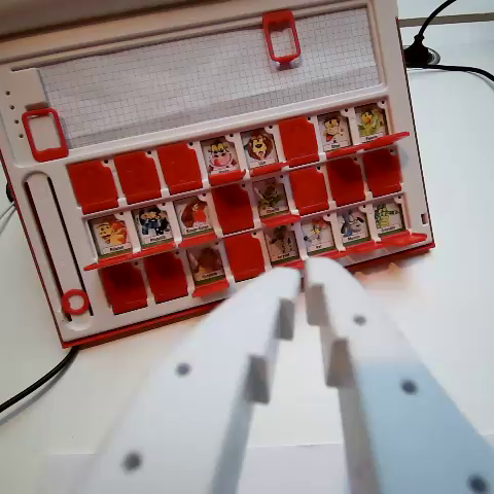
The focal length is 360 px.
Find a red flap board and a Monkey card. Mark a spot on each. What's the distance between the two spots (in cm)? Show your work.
Red flap board: at (92, 179), depth ~ 25.8 cm
Monkey card: at (258, 141), depth ~ 27.8 cm
Gap across the image ~ 12.4 cm
Depth gap = 27.8 - 25.8 = 2.0 cm
Distance = sqrt(gap across the image**2 + depth gap**2) = sqrt(12.4**2 + 2.0**2) = 12.6 cm
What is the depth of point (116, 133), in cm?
25.9
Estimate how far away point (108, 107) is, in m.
0.255
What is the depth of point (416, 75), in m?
0.479
